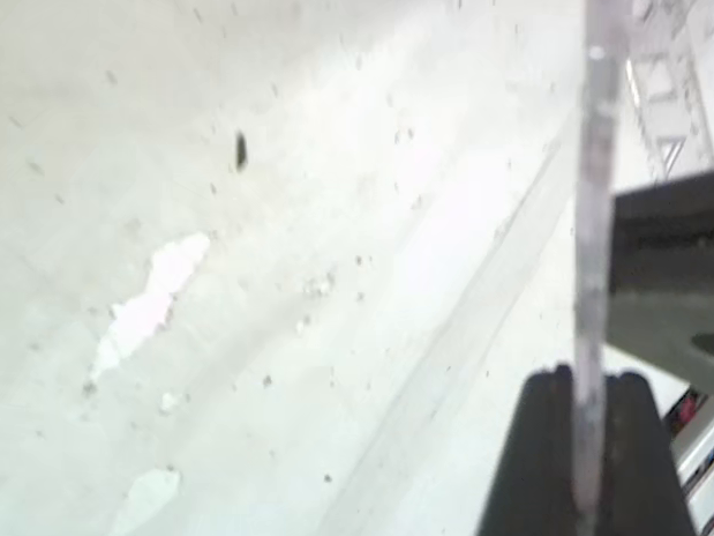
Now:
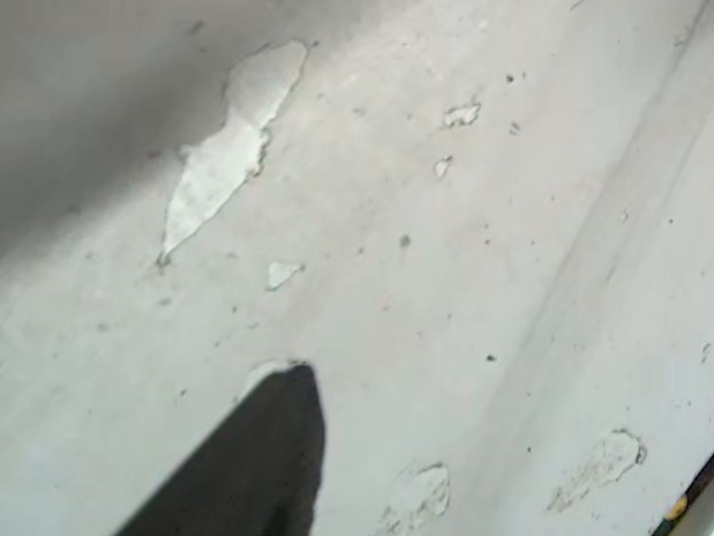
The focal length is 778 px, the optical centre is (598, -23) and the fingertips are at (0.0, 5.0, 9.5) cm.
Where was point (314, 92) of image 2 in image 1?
[211, 269]
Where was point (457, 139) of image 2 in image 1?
[314, 304]
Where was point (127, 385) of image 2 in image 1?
[50, 479]
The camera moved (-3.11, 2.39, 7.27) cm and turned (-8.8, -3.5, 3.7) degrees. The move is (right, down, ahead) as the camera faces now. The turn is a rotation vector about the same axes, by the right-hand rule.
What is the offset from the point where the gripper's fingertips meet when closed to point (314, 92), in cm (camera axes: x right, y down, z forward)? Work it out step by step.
Match in image 1: (211, 269)
Lens distortion: small, but non-square pixels can throw off triangulation
Depth by eye ≈ 13.0 cm
Right of the camera = (x − centre x) × depth ÷ focal length = (314 − 598) × 13.0 ÷ 778 = -4.7 cm
Down from the camera = (y − centre y) × depth ÷ focal length = (92 − (-23)) × 13.0 ÷ 778 = 1.9 cm
Offset = (right, down, depth) − fingertips = (-4.7, 1.9, 13.0) − (0.0, 5.0, 9.5) = (-4.7, -3.1, 3.5) cm
Is that point where the fingertips would close? no
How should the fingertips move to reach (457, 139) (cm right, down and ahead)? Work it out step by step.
Match in image 1: (314, 304)
Lens distortion: small
With the camera's turn undone = (314, 304) rotated by (8.8, 3.5, -3.7) degrees = (396, 181)
Disparity in x = 396 − 457 = -61 px
Pixels from centre = 396 − 598 = -202 px
Depth = (focal length × move right − pixels from centre × move ahead) ÷ disparity = (778 × (-3.11) − (-202) × 7.27) ÷ (-61) = (-2419.58 − (-1468.54)) ÷ (-61) = -951.04 ÷ (-61) = 15.6 cm
Right of the camera ≈ -2.8 cm
Down from the camera ≈ 3.0 cm
Offset = (right, down, depth) − fingertips = (-2.8, 3.0, 15.6) − (0.0, 5.0, 9.5) = (-2.8, -2.0, 6.1) cm
Is that point where the fingertips would close? no
